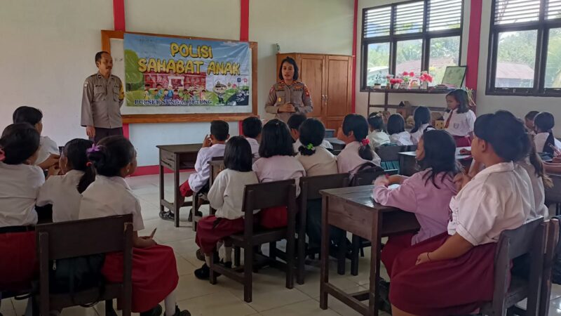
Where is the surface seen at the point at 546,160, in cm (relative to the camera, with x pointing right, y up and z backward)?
(205, -2, -377)

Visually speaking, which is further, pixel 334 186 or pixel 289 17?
pixel 289 17

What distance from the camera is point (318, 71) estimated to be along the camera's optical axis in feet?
26.3

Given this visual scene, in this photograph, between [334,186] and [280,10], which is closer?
[334,186]

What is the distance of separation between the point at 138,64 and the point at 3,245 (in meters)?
4.87

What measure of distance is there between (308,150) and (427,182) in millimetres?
1138

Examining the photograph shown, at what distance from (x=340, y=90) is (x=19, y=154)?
6648 millimetres

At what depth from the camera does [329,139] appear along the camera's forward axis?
5.41 metres

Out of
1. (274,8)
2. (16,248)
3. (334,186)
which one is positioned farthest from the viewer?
(274,8)

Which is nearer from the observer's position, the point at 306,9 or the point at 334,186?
the point at 334,186

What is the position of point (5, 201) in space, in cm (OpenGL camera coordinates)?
(-120, -19, -214)

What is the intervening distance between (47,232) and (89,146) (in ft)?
2.24

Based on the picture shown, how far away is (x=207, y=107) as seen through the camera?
7.24 metres

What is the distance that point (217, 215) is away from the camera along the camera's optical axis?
9.50 ft

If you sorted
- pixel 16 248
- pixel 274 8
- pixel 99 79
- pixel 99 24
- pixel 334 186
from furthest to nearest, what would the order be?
pixel 274 8, pixel 99 24, pixel 99 79, pixel 334 186, pixel 16 248

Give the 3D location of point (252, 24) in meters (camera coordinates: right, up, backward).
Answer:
(-0.44, 2.06, -7.61)

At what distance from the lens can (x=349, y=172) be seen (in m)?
3.20

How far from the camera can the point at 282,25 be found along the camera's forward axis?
7.93 m

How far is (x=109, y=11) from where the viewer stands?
632 cm

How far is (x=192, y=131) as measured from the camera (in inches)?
286

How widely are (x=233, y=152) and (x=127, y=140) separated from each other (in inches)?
30.4

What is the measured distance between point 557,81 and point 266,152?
4984 mm

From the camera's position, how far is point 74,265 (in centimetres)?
199
